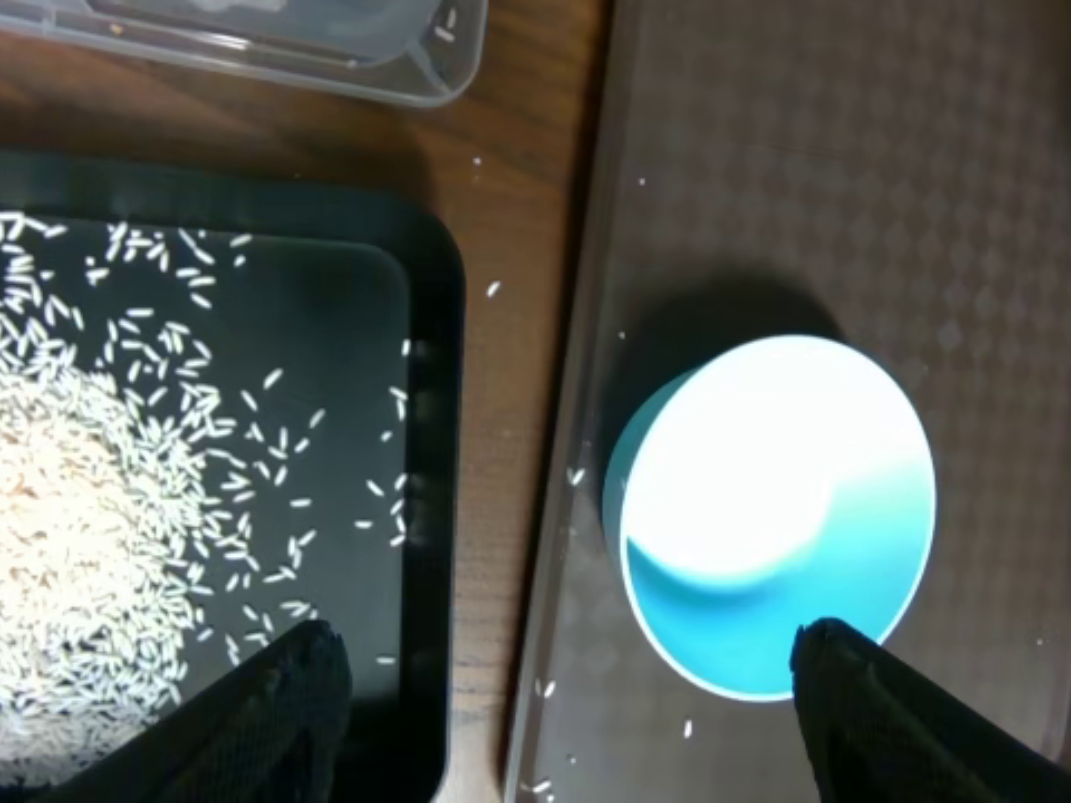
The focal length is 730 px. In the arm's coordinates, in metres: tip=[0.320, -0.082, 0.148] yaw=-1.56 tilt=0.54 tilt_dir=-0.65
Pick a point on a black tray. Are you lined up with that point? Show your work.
Black tray: at (349, 282)
Where the gripper would land: (402, 485)
Gap right in the image ≈ -0.017 m
Gap up in the image ≈ 0.065 m
Image right, in the arm's axes = (cos(yaw), sin(yaw)) = (cos(-1.56), sin(-1.56)) = (0.011, -1.000)
Image up, in the arm's axes = (-sin(yaw), cos(yaw)) = (1.000, 0.011)
Move = gap right · image right + gap up · image up = -0.017 · (0.011, -1.000) + 0.065 · (1.000, 0.011) = (0.065, 0.018) m
New position = tip + move = (0.320, -0.082) + (0.065, 0.018) = (0.385, -0.064) m
Length of the move = √(0.065² + 0.018²) = 0.067 m
Lined up (within 0.02 m)? 0.067 ≥ 0.02, so no
